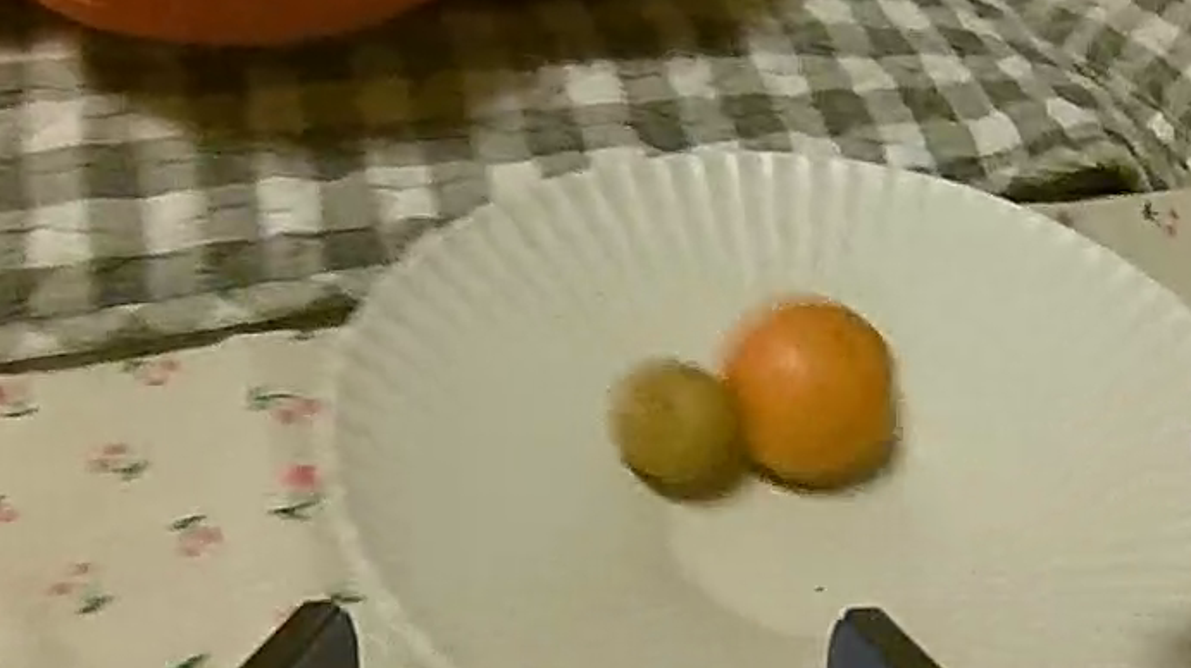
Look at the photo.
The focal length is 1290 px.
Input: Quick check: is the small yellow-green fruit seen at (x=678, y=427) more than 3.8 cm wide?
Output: no
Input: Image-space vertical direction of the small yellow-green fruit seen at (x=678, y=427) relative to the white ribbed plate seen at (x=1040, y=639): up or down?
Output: up
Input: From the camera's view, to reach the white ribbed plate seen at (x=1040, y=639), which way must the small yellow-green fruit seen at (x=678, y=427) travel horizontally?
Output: right
